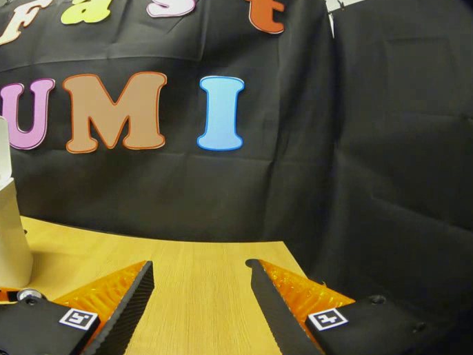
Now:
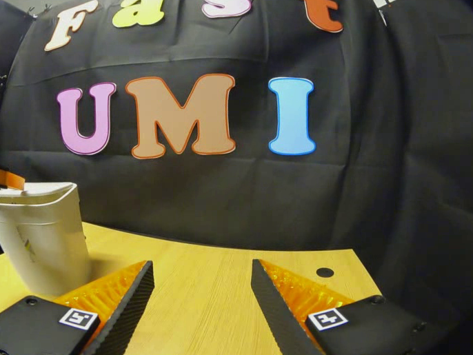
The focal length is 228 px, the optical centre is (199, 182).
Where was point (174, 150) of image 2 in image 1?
[105, 145]
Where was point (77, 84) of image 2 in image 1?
[20, 79]
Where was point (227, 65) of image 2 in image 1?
[161, 63]
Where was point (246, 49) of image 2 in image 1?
[181, 48]
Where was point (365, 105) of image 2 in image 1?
[296, 104]
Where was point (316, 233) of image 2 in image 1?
[244, 224]
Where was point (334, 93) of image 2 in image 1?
[265, 92]
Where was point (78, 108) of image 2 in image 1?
[18, 103]
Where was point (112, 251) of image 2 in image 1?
[51, 244]
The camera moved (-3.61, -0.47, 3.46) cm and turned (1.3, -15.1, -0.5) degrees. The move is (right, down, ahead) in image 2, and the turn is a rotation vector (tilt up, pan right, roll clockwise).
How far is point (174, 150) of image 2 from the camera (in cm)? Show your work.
In image 1: (105, 145)
Lens distortion: too large to triangulate
Depth by eye ≈ 76.3 cm
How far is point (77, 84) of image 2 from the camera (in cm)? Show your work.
In image 1: (20, 79)
Lens distortion: too large to triangulate
Depth by eye ≈ 77.2 cm
